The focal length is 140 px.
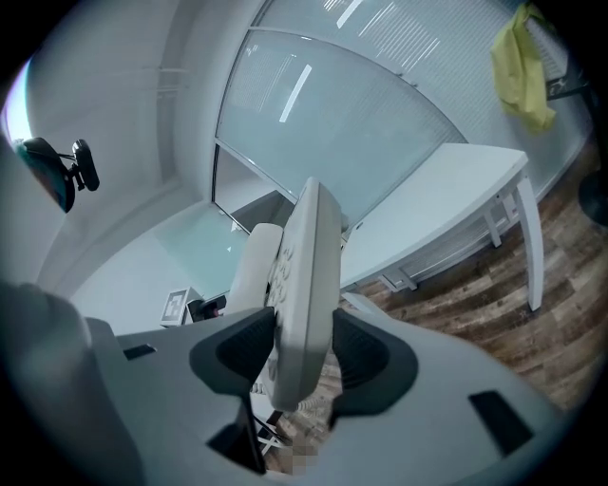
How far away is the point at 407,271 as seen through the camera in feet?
3.123

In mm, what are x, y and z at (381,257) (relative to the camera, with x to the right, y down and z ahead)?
(244, 60, 421)

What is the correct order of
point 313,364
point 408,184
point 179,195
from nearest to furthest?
1. point 313,364
2. point 408,184
3. point 179,195

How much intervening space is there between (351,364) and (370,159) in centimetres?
93.7

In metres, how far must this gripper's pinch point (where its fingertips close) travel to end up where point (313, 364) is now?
0.045

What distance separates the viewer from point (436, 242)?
11.14 inches

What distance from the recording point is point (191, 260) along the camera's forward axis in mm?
1273

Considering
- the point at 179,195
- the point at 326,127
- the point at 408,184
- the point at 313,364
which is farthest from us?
the point at 179,195

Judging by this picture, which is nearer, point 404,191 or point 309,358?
point 309,358

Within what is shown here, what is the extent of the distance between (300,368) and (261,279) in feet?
0.259

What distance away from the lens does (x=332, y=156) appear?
0.831 m

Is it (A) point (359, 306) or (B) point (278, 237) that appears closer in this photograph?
(B) point (278, 237)

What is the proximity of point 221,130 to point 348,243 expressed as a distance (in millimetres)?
1490

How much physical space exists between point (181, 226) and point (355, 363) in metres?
2.007

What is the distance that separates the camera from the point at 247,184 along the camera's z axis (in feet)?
7.180

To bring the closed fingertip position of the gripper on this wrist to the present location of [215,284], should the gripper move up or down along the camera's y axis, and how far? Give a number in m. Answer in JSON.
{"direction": "down", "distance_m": 0.405}

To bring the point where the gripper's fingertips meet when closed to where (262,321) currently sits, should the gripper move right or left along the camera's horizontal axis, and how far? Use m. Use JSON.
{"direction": "left", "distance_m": 0.019}

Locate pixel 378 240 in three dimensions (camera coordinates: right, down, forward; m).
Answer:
(0.290, 0.007, 0.525)

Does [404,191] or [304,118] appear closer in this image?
[404,191]

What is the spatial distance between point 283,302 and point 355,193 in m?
0.947

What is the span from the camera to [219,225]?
64.82 inches

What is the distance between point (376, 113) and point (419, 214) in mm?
627

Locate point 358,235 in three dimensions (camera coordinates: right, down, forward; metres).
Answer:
(0.306, -0.017, 0.782)

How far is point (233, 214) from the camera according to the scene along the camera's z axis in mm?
1828

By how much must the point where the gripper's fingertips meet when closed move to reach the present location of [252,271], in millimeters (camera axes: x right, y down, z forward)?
(-41, -23, 20)

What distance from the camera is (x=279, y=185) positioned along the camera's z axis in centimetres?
112.3

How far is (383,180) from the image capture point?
2.533 feet
